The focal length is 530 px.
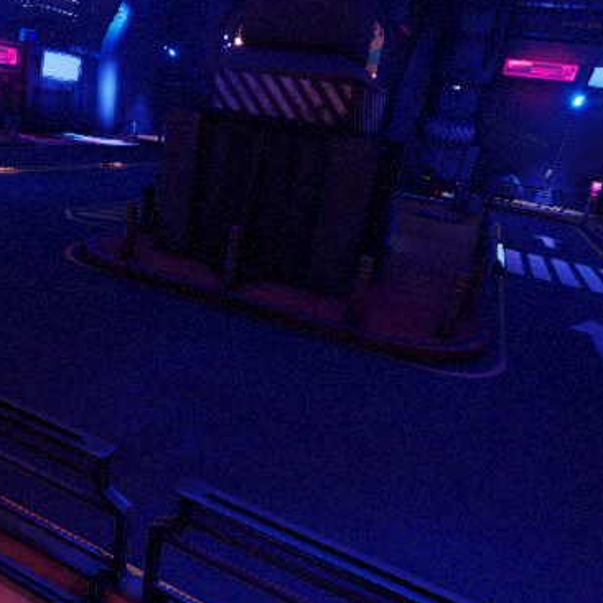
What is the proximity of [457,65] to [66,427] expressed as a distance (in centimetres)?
3492

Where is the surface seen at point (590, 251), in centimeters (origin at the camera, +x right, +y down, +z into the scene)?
(1072, -181, 2177)

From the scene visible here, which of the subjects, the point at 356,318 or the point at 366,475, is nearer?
the point at 366,475

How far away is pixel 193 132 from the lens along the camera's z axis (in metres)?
9.97

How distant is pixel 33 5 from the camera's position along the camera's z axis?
35.6 meters

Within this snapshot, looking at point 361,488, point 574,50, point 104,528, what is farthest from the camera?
point 574,50

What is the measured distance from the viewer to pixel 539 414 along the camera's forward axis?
23.9ft

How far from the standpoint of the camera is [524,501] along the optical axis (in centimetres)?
534

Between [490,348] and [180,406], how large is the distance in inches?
228

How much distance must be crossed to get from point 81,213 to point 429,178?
19255mm

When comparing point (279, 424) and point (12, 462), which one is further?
point (279, 424)

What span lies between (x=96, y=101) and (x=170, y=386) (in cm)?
3551

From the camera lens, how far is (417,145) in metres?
34.1

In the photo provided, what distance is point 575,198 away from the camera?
3584 centimetres

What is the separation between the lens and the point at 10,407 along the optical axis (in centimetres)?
261

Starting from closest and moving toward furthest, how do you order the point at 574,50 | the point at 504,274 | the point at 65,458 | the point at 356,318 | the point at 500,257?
the point at 65,458 < the point at 356,318 < the point at 504,274 < the point at 500,257 < the point at 574,50

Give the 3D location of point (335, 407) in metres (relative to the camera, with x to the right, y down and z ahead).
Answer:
(0.36, 1.28, 6.31)

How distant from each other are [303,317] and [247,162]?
331 centimetres

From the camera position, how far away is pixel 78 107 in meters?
35.6

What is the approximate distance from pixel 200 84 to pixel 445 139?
728 inches

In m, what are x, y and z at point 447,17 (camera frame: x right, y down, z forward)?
(8.51, -17.13, 34.56)

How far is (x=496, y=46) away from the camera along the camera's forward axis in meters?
32.2
